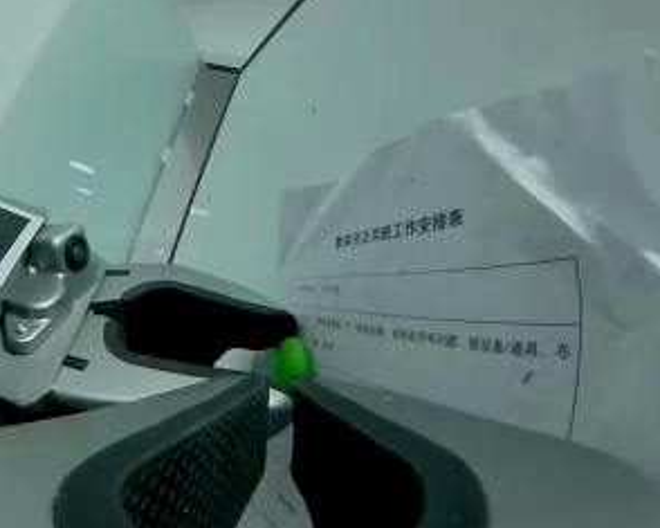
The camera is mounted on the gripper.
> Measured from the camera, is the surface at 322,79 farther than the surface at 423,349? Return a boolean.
true
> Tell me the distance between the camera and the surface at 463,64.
0.133m
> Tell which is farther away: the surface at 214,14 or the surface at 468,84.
the surface at 214,14
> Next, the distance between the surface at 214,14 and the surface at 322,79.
1.989m
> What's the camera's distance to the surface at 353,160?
0.187m
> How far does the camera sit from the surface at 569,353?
0.078m
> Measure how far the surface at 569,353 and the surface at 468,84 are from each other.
0.111m
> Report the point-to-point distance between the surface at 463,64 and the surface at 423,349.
0.122m
